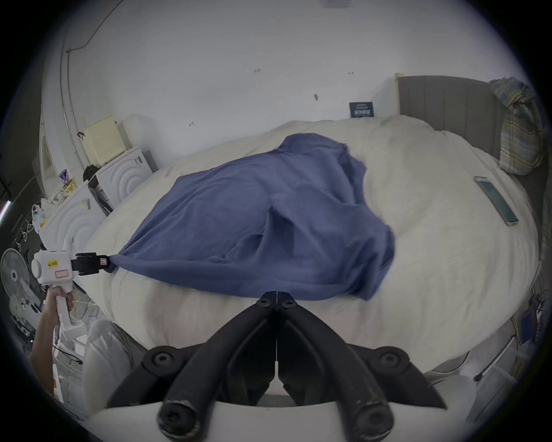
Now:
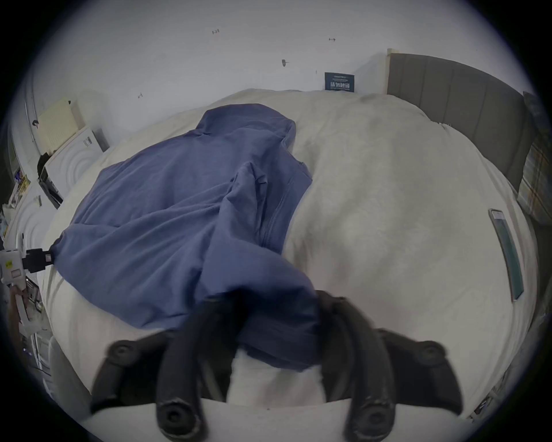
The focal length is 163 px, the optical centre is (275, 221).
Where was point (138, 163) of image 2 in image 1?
[234, 168]
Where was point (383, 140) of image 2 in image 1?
[398, 150]
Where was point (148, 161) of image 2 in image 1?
[245, 167]
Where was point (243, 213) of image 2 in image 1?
[343, 180]
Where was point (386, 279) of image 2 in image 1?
[408, 200]
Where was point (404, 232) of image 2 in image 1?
[413, 186]
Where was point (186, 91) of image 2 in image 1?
[236, 121]
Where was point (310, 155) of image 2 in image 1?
[361, 161]
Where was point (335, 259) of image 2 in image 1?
[385, 195]
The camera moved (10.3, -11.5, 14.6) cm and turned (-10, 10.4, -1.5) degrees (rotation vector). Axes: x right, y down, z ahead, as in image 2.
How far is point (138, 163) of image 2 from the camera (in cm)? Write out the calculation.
In image 1: (234, 168)
Lens distortion: too large to triangulate
Depth ~ 26.7 cm
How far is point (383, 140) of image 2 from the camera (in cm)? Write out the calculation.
In image 1: (398, 150)
Lens distortion: too large to triangulate
Depth ~ 21.2 cm
